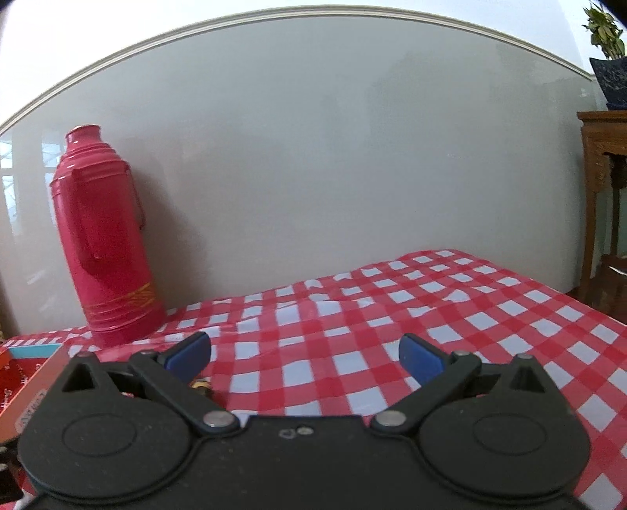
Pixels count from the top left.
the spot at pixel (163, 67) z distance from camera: 17 in.
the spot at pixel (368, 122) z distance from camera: 20 in.
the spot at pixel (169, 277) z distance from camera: 21 in.
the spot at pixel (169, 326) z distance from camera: 18 in.
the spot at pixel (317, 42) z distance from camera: 18 in.
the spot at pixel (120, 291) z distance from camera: 15 in.
